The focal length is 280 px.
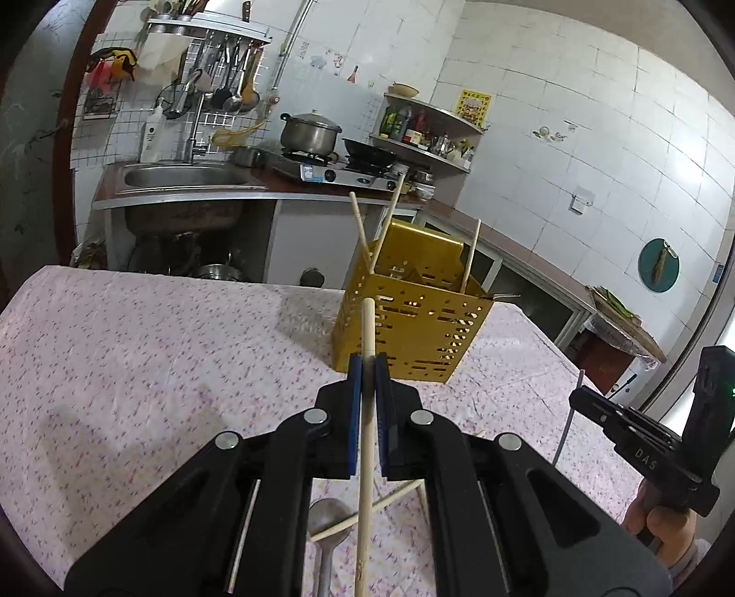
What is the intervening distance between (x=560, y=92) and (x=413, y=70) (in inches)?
43.27

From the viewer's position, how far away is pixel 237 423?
21.6cm

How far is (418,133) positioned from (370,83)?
0.476 meters

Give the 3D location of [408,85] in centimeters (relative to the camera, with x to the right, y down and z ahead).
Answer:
(30.9, -153.9, 168.0)

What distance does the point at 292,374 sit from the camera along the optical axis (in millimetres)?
290

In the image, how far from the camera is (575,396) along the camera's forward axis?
0.177 meters

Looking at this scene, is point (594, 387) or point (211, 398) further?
point (594, 387)

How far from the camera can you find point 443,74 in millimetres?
1772

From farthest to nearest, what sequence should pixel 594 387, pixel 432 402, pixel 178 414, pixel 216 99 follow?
pixel 216 99, pixel 594 387, pixel 432 402, pixel 178 414

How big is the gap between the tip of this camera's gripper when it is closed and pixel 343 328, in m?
0.191

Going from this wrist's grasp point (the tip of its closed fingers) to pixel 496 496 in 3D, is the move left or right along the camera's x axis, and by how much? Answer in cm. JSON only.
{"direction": "right", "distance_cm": 3.4}

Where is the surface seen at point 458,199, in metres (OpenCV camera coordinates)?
(0.684, -0.702, 1.977)

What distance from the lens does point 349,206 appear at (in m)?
1.261

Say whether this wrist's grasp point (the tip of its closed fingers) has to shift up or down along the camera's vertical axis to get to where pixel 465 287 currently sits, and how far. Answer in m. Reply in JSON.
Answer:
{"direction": "up", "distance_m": 0.042}

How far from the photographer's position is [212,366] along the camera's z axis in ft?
0.838

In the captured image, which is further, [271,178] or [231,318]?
[271,178]

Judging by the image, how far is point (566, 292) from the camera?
3.648 feet

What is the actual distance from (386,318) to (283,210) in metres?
0.842

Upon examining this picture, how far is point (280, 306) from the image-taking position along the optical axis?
380mm

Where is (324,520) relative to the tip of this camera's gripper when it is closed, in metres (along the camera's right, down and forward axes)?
(-0.033, 0.142, 0.035)

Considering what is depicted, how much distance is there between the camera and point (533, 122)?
146.0 centimetres

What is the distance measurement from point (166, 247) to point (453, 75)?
2.338 metres

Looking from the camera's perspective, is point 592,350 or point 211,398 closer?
point 211,398

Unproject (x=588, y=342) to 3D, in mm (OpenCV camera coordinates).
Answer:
(1259, 283, 1232)

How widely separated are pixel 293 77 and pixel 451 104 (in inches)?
51.42

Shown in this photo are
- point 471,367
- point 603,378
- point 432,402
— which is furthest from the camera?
point 603,378

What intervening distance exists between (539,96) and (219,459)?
2302 mm
